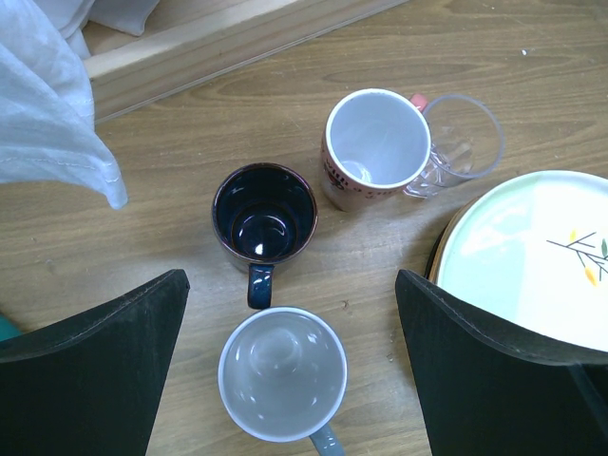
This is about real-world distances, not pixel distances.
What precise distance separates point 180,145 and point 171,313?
21.0 centimetres

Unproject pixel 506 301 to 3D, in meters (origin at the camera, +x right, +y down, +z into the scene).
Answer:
(0.145, 0.050, 0.266)

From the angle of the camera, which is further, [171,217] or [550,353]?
[171,217]

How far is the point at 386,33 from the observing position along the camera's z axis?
0.358 m

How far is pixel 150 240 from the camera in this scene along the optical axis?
0.948ft

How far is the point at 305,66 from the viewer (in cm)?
33.9

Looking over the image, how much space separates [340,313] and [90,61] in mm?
259

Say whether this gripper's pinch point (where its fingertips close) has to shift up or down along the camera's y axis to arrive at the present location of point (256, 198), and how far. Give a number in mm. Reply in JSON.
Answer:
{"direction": "up", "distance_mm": 43}

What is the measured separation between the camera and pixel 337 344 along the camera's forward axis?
0.663 ft

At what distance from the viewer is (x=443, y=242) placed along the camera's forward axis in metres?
0.274

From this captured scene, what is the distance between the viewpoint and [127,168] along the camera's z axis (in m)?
0.300

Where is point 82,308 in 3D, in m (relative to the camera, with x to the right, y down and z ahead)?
(-0.166, 0.056, 0.273)

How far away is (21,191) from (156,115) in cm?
11.9

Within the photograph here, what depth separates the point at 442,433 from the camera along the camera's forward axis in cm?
10.1

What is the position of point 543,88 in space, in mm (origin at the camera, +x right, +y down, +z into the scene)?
(236, -143, 366)

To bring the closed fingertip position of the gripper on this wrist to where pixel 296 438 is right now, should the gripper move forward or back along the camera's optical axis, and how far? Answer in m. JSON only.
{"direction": "forward", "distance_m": 0.040}

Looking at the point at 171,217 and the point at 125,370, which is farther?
the point at 171,217

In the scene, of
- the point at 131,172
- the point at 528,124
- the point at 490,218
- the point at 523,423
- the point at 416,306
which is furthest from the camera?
the point at 528,124

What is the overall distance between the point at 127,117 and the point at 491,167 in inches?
11.35

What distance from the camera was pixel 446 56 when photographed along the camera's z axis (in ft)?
1.183

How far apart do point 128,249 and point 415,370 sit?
0.239 meters

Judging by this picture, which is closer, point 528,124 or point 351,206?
point 351,206

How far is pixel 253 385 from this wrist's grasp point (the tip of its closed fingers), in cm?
13.3

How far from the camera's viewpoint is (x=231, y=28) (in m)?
0.282

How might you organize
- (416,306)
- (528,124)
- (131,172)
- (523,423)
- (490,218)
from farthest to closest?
(528,124) > (131,172) > (490,218) > (416,306) > (523,423)

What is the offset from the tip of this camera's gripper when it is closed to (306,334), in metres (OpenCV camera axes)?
(0.006, 0.049, 0.099)

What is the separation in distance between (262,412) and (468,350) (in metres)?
0.164
